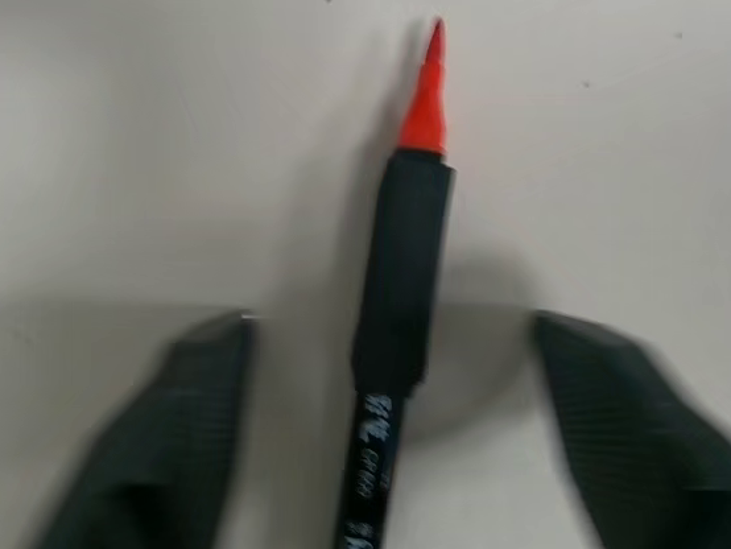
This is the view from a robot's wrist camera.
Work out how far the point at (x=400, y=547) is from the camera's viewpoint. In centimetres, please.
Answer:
About 9.6 centimetres.
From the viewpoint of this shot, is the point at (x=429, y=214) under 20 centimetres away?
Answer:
yes
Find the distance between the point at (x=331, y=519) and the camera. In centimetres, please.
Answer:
The depth is 9.8 centimetres.
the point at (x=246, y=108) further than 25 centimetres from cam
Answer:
no
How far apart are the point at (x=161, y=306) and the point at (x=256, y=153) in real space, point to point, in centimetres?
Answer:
It comes to 3.4 centimetres.
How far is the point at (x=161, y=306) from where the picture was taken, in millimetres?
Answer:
The depth is 97 millimetres.
